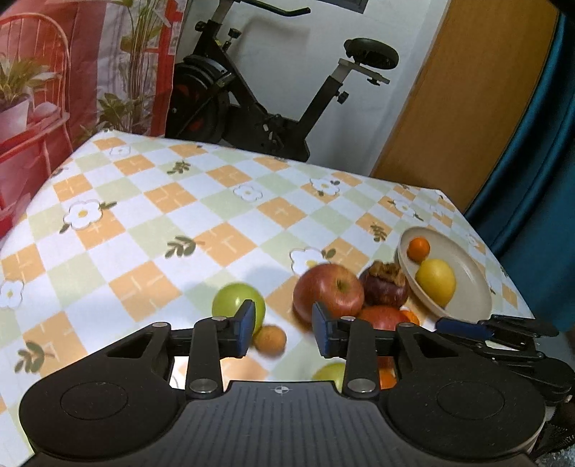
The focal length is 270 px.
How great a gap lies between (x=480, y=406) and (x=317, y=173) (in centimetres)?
48.8

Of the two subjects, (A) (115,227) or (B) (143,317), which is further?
(A) (115,227)

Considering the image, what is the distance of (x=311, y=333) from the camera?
0.25 metres

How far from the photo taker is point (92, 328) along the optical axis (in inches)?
7.33

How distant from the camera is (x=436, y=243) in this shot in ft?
1.34

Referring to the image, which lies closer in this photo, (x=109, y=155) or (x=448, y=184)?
(x=109, y=155)

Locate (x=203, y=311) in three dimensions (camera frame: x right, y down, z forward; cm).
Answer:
(-7.0, 6.3, 23.7)

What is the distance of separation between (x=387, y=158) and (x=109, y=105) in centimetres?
88.7

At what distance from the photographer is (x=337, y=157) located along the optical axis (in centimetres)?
132.3

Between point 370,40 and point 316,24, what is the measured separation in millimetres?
471

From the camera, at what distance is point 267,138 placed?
1.02 metres

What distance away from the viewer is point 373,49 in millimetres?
656

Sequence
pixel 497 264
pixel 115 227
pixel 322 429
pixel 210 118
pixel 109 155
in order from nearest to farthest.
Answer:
pixel 322 429, pixel 115 227, pixel 109 155, pixel 497 264, pixel 210 118

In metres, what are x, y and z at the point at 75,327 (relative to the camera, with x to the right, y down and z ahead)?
(-0.181, 0.075, 0.179)

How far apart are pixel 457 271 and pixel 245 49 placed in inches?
51.58

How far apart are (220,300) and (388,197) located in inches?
16.91

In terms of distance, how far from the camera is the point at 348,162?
52.11 inches

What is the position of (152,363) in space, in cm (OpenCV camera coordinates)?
(-3.8, 3.6, 6.8)

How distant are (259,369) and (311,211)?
25.1 cm

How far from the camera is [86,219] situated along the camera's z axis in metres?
0.27

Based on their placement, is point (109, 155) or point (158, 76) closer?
point (109, 155)

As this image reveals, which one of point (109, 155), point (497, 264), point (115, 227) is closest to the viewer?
point (115, 227)

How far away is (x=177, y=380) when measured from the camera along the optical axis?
7.11 inches
